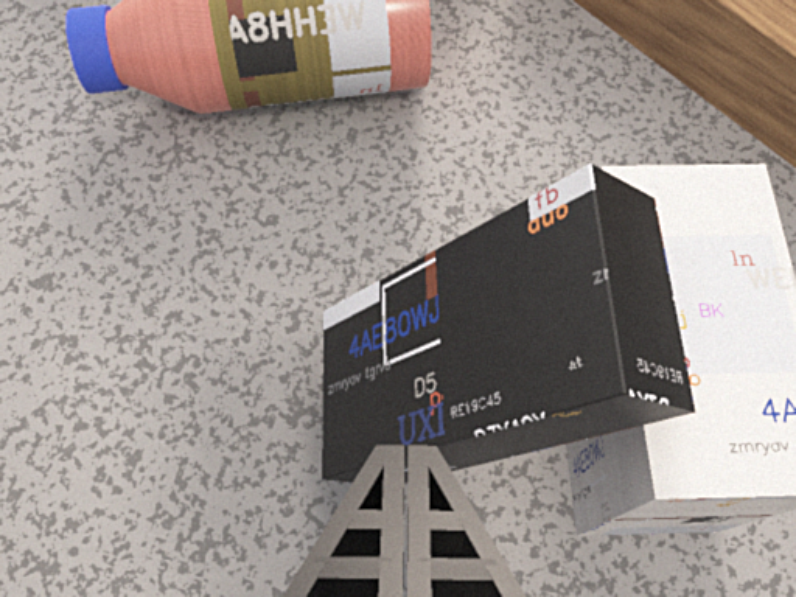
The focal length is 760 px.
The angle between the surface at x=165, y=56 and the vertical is 31°.
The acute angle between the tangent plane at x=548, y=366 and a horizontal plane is 52°.
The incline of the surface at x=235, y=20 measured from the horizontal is 33°.
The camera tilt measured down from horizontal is 66°.
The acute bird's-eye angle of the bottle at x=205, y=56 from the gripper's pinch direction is 10°.
